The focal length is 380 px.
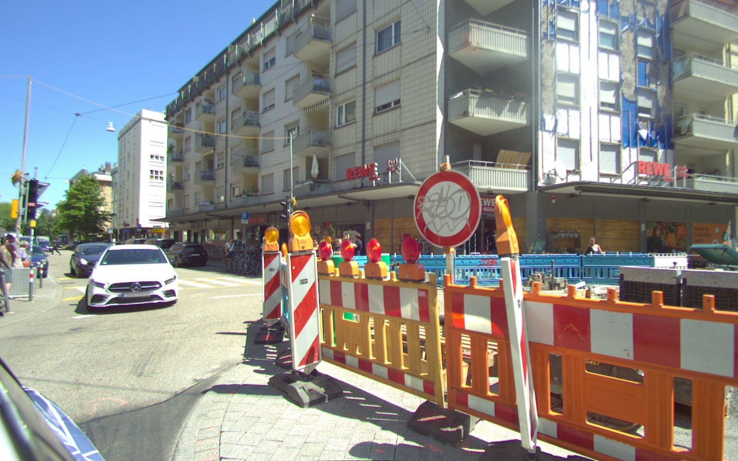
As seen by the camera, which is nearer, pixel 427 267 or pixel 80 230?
pixel 427 267

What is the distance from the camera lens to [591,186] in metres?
14.0

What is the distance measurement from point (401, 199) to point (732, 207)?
1765cm

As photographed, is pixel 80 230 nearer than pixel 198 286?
No

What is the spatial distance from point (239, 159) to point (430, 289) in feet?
59.3

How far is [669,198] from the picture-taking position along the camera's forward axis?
15866 mm

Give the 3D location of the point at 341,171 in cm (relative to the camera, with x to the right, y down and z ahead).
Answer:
(-112, -291, 1968)

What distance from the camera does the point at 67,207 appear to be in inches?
2483

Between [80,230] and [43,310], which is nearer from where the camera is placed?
[43,310]

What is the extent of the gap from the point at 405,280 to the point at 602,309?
287 inches

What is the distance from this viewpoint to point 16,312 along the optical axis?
858 cm

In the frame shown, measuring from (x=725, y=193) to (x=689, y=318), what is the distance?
592 inches

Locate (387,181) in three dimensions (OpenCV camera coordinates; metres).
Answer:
(1.06, -2.07, 17.10)

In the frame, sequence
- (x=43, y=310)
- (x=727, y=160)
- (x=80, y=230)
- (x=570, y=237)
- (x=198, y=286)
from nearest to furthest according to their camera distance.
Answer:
(x=570, y=237), (x=43, y=310), (x=198, y=286), (x=727, y=160), (x=80, y=230)

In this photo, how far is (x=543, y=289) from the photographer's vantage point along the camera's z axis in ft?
39.6

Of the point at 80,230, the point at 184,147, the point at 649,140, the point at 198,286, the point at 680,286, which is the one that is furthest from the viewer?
the point at 80,230

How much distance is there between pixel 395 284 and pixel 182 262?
2066cm

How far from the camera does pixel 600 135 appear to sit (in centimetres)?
1709

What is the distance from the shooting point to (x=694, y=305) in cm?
1035

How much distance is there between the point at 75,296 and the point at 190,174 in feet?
75.7

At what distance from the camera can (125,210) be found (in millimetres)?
53871

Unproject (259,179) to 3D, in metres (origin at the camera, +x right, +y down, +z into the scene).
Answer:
(-6.99, -3.28, 25.83)

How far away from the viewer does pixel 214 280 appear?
1718 centimetres
